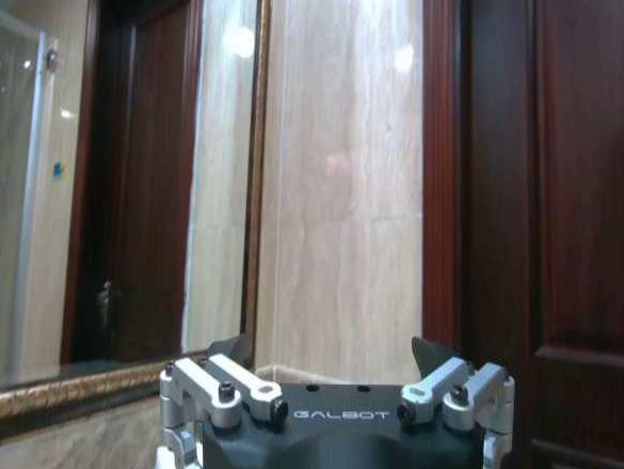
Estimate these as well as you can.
Find which of point (480,106) and point (298,92) lies farther from the camera.
[A] point (298,92) [B] point (480,106)
Answer: [A]
In this picture, how far from the camera is point (383,246)?
[A] 74.7 cm [B] 40.1 cm
Answer: [A]
In the actual world, point (383,246) is how far from point (201,169)?
[A] 23.3 cm [B] 62.0 cm [C] 38.0 cm [D] 14.3 cm
Answer: [B]
As seen in the photo, which lies farther from the camera: point (225,306) or point (90,300)?
[A] point (225,306) [B] point (90,300)
Answer: [B]
How far away does point (201,169) sit from the point where this was shot?
[A] 185.4 cm [B] 107.4 cm [C] 36.0 cm [D] 62.2 cm
Answer: [B]
From the camera, how far is point (35,11)?
[A] 183.4 cm [B] 359.2 cm
Answer: [A]
In the actual world, point (298,92) is how far from point (480,106)?
[A] 80.7 cm [B] 13.2 cm [C] 44.2 cm [D] 24.2 cm
Answer: [C]
